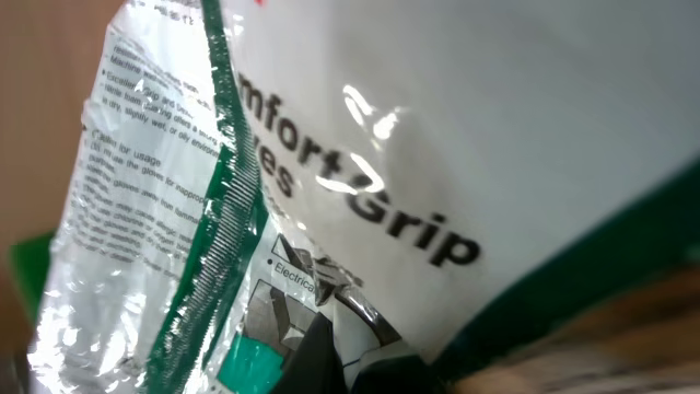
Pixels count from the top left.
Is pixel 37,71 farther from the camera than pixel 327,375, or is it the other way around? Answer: Pixel 37,71.
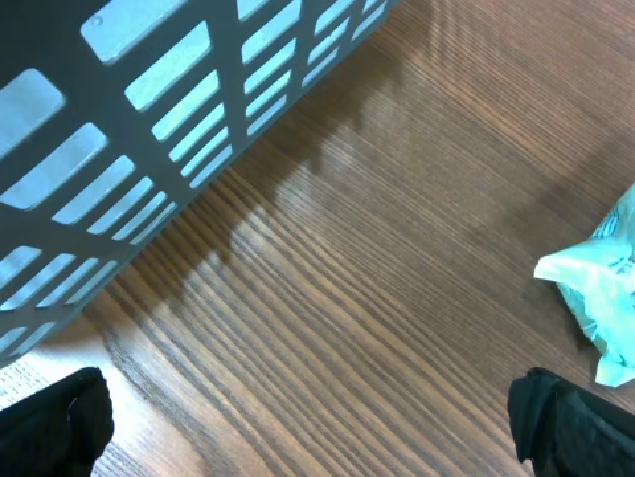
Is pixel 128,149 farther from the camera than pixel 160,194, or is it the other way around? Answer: Pixel 160,194.
